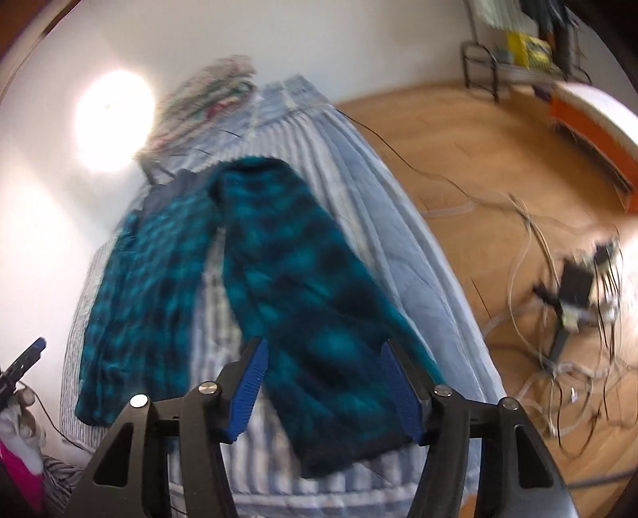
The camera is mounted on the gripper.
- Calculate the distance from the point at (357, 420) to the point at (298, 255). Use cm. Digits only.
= 17.9
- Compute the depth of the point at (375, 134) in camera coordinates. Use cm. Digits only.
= 100.0
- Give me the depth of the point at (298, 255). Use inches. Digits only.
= 10.7
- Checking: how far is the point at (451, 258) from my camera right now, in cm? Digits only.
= 55.7
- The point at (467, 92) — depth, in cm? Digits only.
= 106.3
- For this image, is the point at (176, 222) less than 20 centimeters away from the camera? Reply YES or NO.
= NO.
